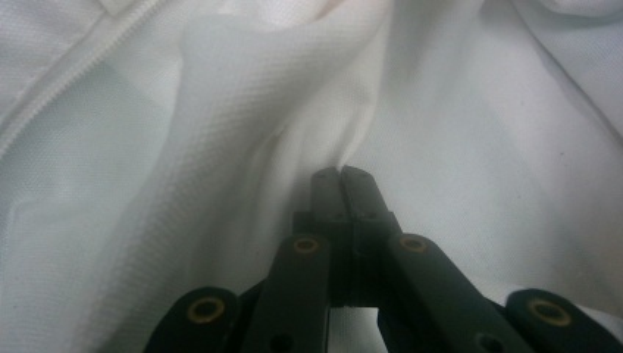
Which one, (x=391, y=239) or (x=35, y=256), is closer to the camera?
(x=391, y=239)

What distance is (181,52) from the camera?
111 millimetres

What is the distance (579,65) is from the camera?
12.7 centimetres

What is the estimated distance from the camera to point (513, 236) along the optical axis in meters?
0.124

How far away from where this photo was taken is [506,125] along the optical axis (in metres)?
0.131

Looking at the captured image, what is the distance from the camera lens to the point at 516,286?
0.103 m

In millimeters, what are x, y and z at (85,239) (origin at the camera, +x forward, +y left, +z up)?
(95, 67, -19)

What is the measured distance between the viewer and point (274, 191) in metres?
0.100

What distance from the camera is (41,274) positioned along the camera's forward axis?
0.092m

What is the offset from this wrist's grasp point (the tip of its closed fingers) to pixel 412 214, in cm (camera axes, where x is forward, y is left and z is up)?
(0.3, -2.8, -0.7)

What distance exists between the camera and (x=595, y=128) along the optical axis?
0.129 m

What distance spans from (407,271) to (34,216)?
0.367ft

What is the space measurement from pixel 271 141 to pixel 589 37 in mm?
129

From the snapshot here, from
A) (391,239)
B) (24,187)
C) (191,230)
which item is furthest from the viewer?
(24,187)

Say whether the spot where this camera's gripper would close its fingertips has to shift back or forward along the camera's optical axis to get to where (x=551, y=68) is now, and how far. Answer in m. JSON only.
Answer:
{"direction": "forward", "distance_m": 0.021}

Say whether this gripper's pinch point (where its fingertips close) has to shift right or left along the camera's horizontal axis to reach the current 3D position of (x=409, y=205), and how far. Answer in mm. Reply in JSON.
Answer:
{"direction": "right", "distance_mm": 27}

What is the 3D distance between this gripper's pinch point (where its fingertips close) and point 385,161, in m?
0.021

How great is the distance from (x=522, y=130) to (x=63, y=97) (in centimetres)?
18.5

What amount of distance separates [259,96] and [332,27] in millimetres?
31

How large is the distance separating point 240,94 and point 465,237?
3.84 inches

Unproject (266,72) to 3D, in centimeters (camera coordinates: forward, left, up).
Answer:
(9.2, 1.3, 3.0)

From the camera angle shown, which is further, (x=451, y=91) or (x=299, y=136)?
(x=451, y=91)

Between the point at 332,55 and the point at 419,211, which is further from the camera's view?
the point at 419,211

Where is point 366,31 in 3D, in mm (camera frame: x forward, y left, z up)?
(104, -18, 47)

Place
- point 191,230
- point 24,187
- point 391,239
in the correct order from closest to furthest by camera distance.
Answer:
point 391,239 < point 191,230 < point 24,187

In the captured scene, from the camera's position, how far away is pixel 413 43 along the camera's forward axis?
131 mm

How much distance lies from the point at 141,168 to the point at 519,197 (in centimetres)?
14.1
